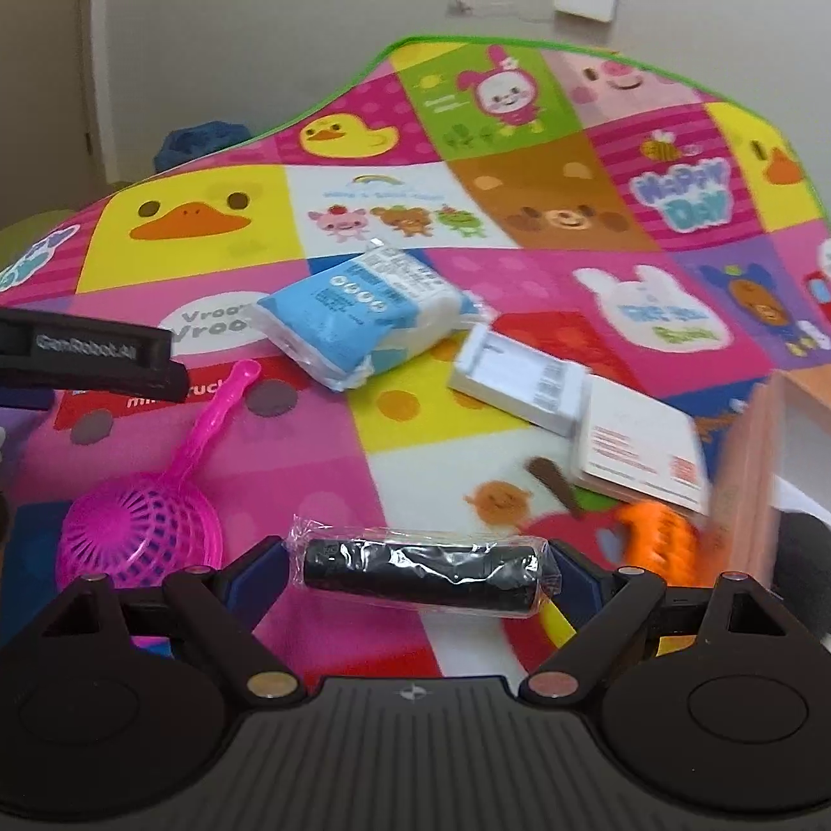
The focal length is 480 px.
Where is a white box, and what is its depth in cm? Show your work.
Pixel: (518, 381)
Endpoints: (458, 352), (581, 404)
Size in the image = √((581 − 458)² + (404 − 352)²) = 134 px
Real size ≈ 7.6 cm
Distance = focal length × real size ÷ size in the image = 480 × 7.6 ÷ 134 = 27.2 cm
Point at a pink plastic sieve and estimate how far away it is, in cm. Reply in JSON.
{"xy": [144, 525], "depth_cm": 15.6}
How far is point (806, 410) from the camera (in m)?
0.221
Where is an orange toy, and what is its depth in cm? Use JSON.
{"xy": [659, 534], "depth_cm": 19.0}
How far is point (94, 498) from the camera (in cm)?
16.0
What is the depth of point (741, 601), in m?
0.073
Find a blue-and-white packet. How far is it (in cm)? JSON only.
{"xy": [362, 314], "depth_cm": 24.5}
